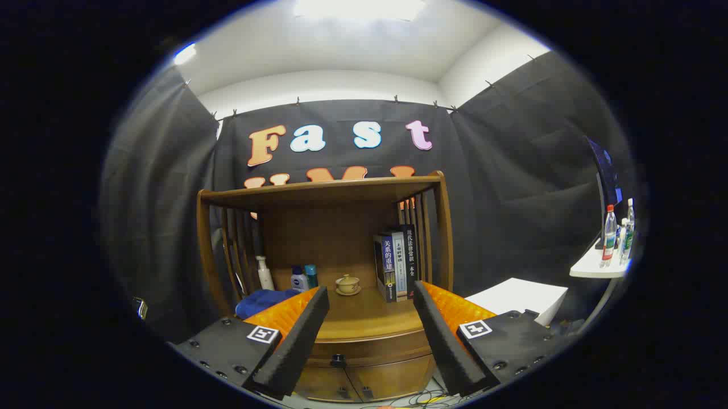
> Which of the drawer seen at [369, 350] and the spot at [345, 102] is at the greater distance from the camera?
The spot at [345, 102].
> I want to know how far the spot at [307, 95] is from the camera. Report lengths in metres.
Around 1.296m.
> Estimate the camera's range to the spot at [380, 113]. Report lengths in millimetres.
Around 1197mm.
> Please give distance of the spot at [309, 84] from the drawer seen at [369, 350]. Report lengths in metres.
Around 2.141m.
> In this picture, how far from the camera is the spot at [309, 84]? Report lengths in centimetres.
Around 132.5cm.
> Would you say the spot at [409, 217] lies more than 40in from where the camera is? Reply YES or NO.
NO.
